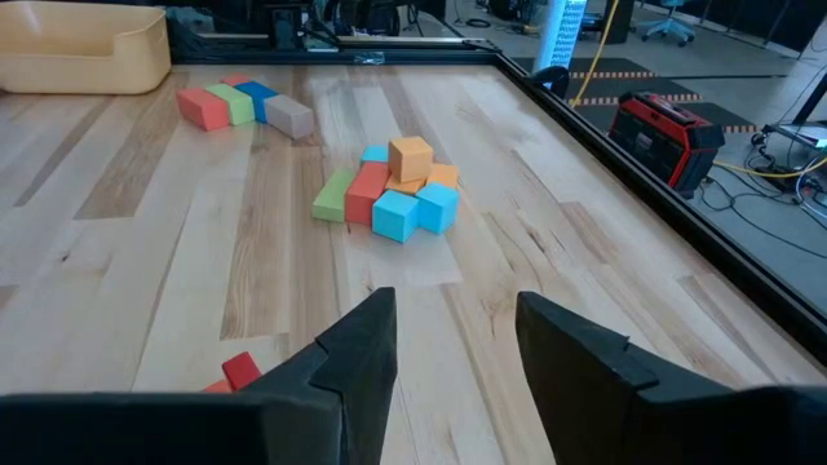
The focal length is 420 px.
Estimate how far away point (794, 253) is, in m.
1.889
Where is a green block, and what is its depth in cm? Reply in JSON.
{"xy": [239, 101], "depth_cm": 49.5}
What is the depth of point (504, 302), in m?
0.314
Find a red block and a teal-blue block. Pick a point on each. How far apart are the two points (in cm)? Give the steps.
Red block: at (366, 189), depth ≈ 36.2 cm
Teal-blue block: at (394, 207), depth ≈ 34.6 cm
Gap across the image ≈ 3.0 cm
Depth gap = 36.2 - 34.6 = 1.6 cm
Distance = √(gap across the image² + depth gap²) = √(3.0² + 1.6²) = 3.4 cm
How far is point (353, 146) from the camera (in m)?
0.486
